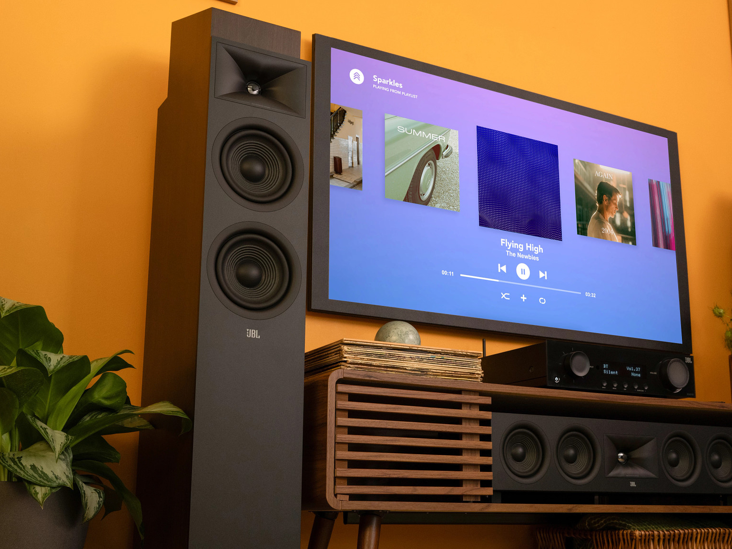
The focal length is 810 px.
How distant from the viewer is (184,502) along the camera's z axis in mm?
1323

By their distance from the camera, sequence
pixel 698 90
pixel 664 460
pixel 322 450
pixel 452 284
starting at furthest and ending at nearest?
1. pixel 698 90
2. pixel 452 284
3. pixel 664 460
4. pixel 322 450

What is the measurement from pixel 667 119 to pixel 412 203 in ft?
3.61

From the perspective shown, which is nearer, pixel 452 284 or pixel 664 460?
pixel 664 460

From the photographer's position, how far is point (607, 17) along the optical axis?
2.66 metres

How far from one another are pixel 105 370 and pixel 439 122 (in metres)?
1.16

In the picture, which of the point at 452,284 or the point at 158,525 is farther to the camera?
the point at 452,284

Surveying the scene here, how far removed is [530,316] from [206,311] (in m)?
1.12

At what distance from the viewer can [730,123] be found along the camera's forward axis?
9.24 ft

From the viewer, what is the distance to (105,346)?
179 centimetres

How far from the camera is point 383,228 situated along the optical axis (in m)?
2.08

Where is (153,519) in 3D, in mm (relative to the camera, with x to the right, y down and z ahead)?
(-390, 450, 1511)

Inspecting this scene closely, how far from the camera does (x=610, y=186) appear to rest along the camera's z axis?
8.05 ft

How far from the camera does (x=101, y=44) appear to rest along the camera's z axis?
6.29 ft

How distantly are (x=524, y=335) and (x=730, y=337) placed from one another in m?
0.60

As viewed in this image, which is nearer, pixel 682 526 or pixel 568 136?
pixel 682 526

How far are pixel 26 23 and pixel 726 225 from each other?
2.19 m

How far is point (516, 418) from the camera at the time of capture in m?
1.63

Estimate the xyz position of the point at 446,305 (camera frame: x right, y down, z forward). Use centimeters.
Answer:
(21, 8, 213)

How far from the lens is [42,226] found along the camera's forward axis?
177 centimetres

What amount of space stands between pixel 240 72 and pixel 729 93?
2030 mm

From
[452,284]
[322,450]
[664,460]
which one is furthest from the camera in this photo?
[452,284]

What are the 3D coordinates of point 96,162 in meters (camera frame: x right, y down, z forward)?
(-0.61, -0.25, 1.86)
